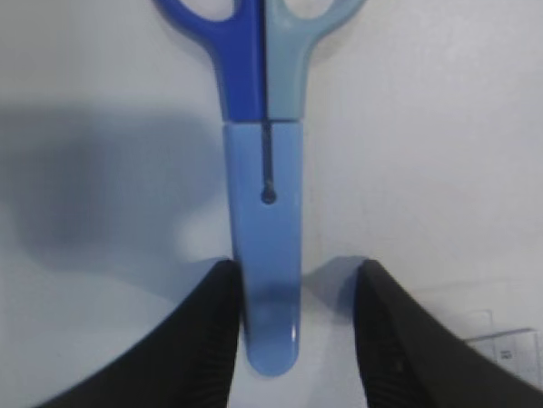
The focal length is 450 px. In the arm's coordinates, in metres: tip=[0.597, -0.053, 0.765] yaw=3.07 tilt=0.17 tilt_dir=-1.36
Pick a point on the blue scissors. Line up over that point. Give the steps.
Blue scissors: at (259, 48)
Spot straight below the gripper: (297, 292)
Offset right in the image ≈ -0.010 m
Offset up in the image ≈ 0.063 m
Image right, in the arm's axes = (cos(yaw), sin(yaw)) = (cos(3.07), sin(3.07)) = (-0.997, 0.072)
Image up, in the arm's axes = (-sin(yaw), cos(yaw)) = (-0.072, -0.997)
Move = offset right × image right + offset up × image up = -0.010 × (-0.997, 0.072) + 0.063 × (-0.072, -0.997) = (0.005, -0.064) m
Goal = tip + move = (0.597, -0.053) + (0.005, -0.064) = (0.602, -0.117) m
Length of the move = √(0.005² + (-0.064)²) = 0.064 m
Lined up before moving (within 0.02 m)? 0.064 ≥ 0.02, so no
